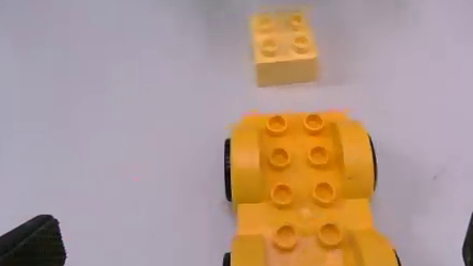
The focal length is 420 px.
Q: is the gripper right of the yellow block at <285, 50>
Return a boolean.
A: false
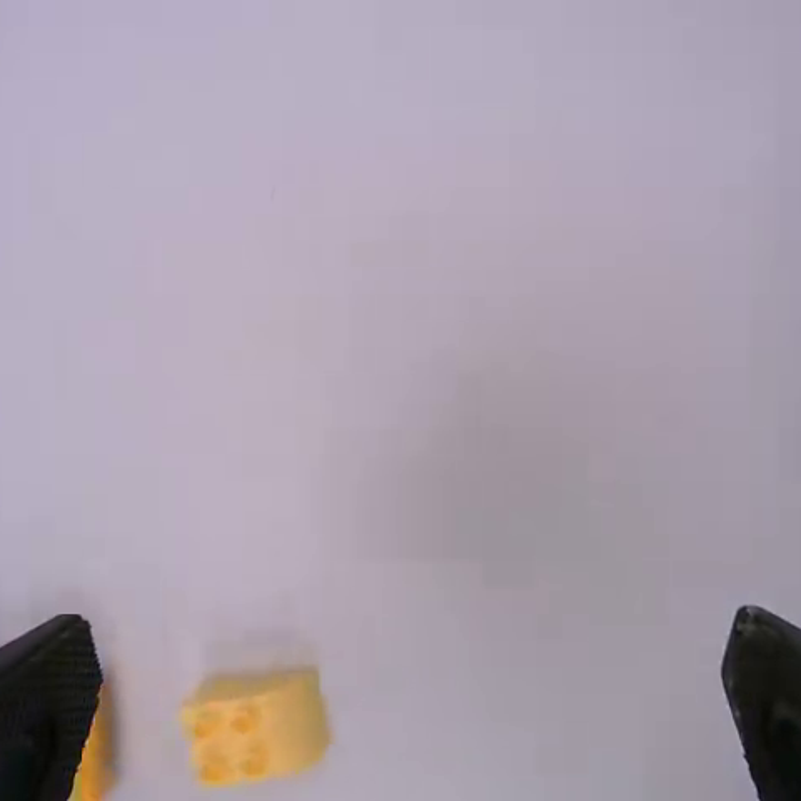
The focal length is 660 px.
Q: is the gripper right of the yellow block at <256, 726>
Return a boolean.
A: true
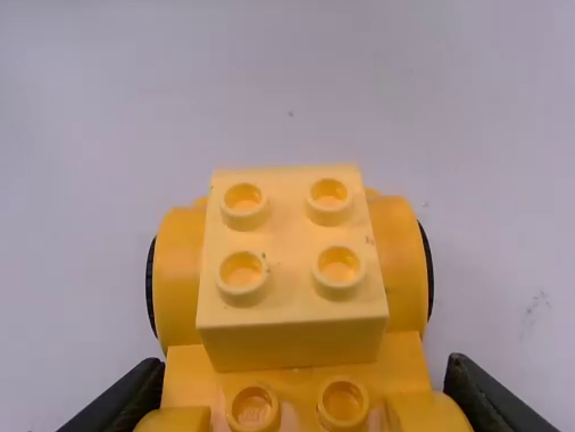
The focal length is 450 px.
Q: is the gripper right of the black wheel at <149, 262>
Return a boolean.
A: true
